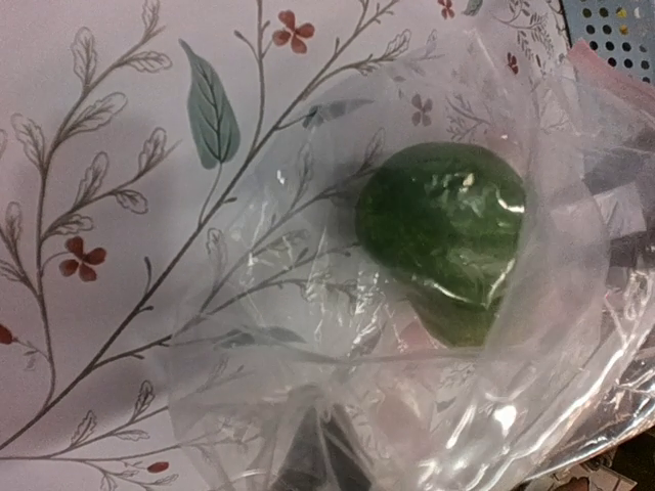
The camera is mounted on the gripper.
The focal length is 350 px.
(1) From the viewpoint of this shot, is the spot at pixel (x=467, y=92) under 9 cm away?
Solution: no
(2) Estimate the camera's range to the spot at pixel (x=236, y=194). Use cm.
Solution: 9.5 cm
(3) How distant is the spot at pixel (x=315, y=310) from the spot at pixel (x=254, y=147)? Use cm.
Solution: 5.9 cm
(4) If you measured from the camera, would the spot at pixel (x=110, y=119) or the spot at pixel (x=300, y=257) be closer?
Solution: the spot at pixel (x=110, y=119)
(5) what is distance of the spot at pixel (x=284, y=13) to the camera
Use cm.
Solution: 8.9 cm
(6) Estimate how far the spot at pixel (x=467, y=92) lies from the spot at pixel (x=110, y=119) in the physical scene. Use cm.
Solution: 14.6 cm
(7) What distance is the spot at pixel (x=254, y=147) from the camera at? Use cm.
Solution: 9.5 cm
